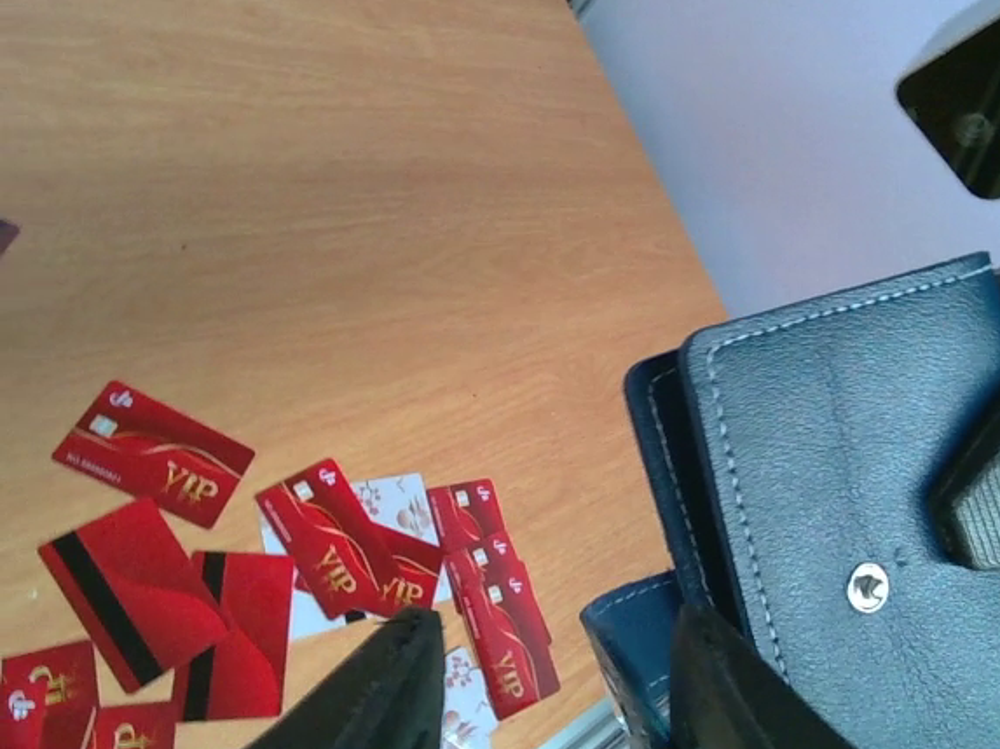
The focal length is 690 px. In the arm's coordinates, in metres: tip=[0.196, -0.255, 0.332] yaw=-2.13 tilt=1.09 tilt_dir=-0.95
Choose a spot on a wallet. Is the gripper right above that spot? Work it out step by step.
Wallet: pixel (800, 426)
Going straight down, the gripper lands at: (162, 736)
Error right in the image ≈ 0.035 m
Error up in the image ≈ 0.036 m
Image right, in the arm's axes = (cos(yaw), sin(yaw)) = (cos(-2.13), sin(-2.13)) = (-0.531, -0.848)
Image up, in the arm's axes = (-sin(yaw), cos(yaw)) = (0.848, -0.531)
Move = error right × image right + error up × image up = 0.035 × (-0.531, -0.848) + 0.036 × (0.848, -0.531) = (0.012, -0.049) m
New position = tip + move = (0.196, -0.255) + (0.012, -0.049) = (0.208, -0.304) m
Distance to move = √(0.012² + (-0.049)²) = 0.050 m
Lined up (within 0.02 m)? 0.050 ≥ 0.02, so no
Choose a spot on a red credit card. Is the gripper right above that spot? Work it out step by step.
Red credit card: pixel (130, 442)
Going straight down, the gripper lands at: (162, 736)
Error right in the image ≈ -0.054 m
Error up in the image ≈ 0.141 m
Image right, in the arm's axes = (cos(yaw), sin(yaw)) = (cos(-2.13), sin(-2.13)) = (-0.531, -0.848)
Image up, in the arm's axes = (-sin(yaw), cos(yaw)) = (0.848, -0.531)
Move = error right × image right + error up × image up = -0.054 × (-0.531, -0.848) + 0.141 × (0.848, -0.531) = (0.148, -0.029) m
New position = tip + move = (0.196, -0.255) + (0.148, -0.029) = (0.344, -0.284) m
Distance to move = √(0.148² + (-0.029)²) = 0.151 m
Lined up (within 0.02 m)? 0.151 ≥ 0.02, so no
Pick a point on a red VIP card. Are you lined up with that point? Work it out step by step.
Red VIP card: pixel (123, 570)
Going straight down, the gripper lands at: (162, 736)
Error right in the image ≈ -0.038 m
Error up in the image ≈ 0.074 m
Image right, in the arm's axes = (cos(yaw), sin(yaw)) = (cos(-2.13), sin(-2.13)) = (-0.531, -0.848)
Image up, in the arm's axes = (-sin(yaw), cos(yaw)) = (0.848, -0.531)
Move = error right × image right + error up × image up = -0.038 × (-0.531, -0.848) + 0.074 × (0.848, -0.531) = (0.083, -0.007) m
New position = tip + move = (0.196, -0.255) + (0.083, -0.007) = (0.279, -0.262) m
Distance to move = √(0.083² + (-0.007)²) = 0.083 m
Lined up (within 0.02 m)? 0.083 ≥ 0.02, so no
